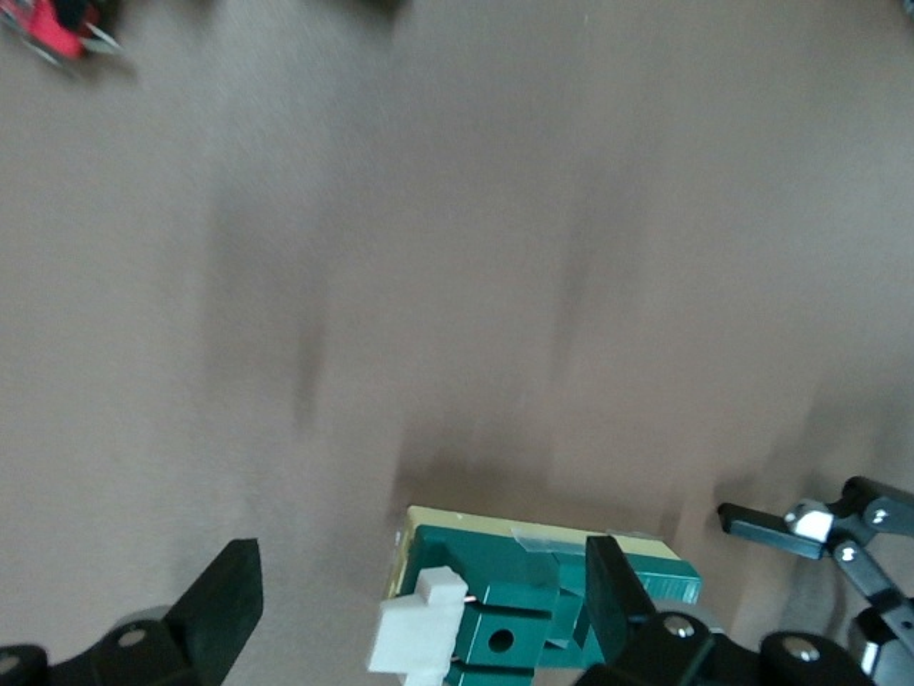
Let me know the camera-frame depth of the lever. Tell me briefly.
Approximately 18cm.
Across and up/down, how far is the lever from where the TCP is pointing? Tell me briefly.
0cm left and 3cm down, roughly.
